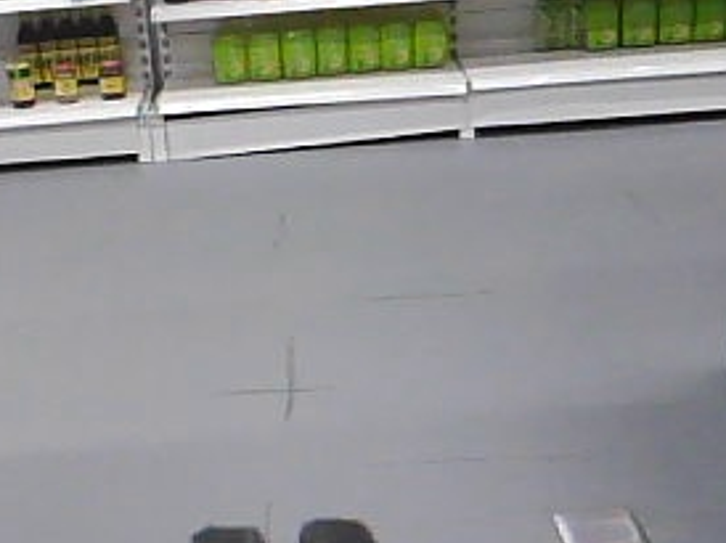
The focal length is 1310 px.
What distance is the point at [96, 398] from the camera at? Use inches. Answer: Roughly 92.0 inches.
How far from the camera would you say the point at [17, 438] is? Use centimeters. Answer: Roughly 220.6 centimeters from the viewpoint.
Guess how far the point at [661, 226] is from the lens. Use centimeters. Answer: 304.5 centimeters, roughly.
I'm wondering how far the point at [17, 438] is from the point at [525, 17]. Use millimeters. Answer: approx 2343 millimeters
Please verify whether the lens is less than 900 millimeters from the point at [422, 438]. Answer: nope
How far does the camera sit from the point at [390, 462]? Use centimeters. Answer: About 207.8 centimeters.
